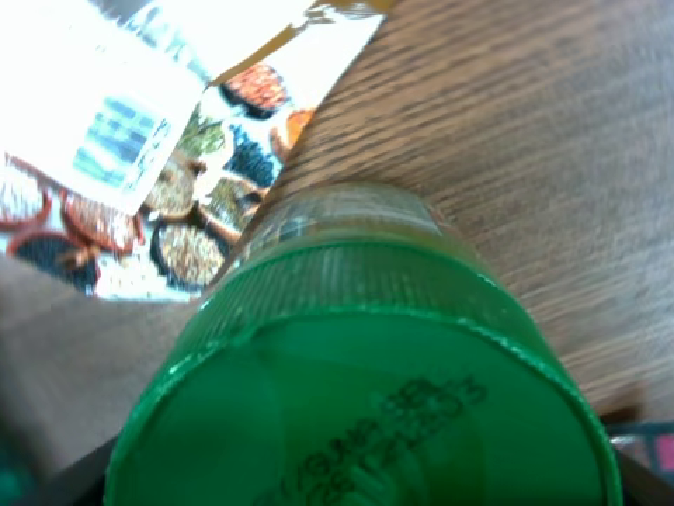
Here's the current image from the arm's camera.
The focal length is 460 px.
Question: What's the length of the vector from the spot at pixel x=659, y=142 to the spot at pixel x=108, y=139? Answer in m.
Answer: 0.144

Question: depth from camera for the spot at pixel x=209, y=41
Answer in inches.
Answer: 4.3

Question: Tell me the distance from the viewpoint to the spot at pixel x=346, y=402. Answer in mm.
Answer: 50

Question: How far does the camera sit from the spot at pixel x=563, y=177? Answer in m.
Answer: 0.124

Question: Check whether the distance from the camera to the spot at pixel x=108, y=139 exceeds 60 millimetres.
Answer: yes

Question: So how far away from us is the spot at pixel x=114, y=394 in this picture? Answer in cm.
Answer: 15.2

